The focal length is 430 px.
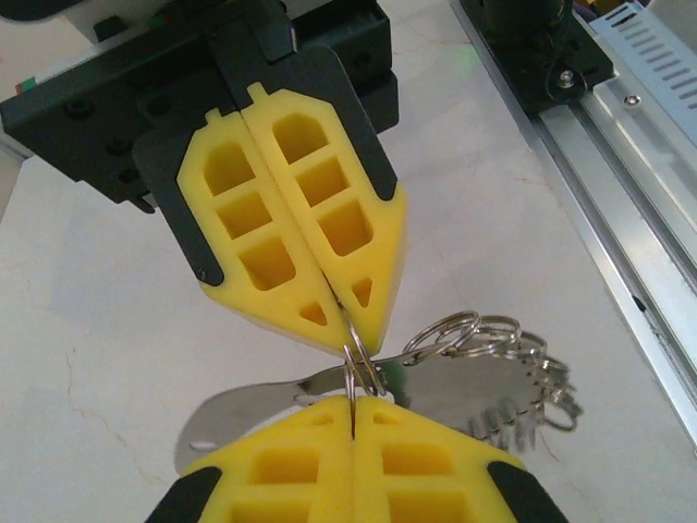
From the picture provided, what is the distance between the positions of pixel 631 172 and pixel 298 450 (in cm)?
31.1

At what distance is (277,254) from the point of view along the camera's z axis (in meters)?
0.10

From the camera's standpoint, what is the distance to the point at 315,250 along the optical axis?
0.308 ft

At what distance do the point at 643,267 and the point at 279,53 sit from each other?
0.26 meters

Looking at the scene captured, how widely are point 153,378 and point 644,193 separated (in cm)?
41.0

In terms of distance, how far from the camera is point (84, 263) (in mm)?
505

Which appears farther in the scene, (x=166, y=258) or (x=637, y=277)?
(x=166, y=258)

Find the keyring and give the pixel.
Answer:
[368, 367]

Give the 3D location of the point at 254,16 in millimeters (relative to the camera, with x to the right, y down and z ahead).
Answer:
(-22, -57, 99)

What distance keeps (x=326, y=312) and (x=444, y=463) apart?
39 mm

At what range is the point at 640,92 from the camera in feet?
1.03

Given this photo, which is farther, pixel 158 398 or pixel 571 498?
pixel 158 398

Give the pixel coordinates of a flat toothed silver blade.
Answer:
(452, 389)

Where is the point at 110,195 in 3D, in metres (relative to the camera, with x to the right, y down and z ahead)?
(-0.072, -0.020, 0.128)

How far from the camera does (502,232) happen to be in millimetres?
308

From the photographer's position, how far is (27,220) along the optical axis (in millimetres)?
614

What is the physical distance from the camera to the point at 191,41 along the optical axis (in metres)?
0.10

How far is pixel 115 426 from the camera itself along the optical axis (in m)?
0.37

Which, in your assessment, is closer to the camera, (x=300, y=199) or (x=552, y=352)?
(x=300, y=199)
